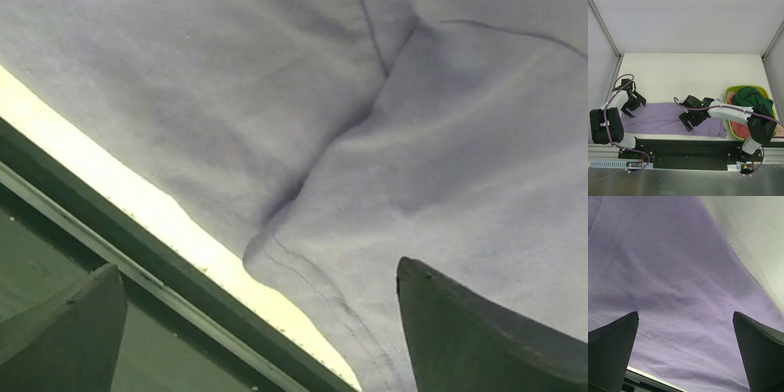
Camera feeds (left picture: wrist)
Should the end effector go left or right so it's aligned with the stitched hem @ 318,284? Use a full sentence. To center on the stitched hem @ 318,284, the arm must translate right.
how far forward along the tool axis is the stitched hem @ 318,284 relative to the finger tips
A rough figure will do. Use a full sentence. The remaining forward travel before the fingers are even with the stitched hem @ 318,284 is 32 millimetres.
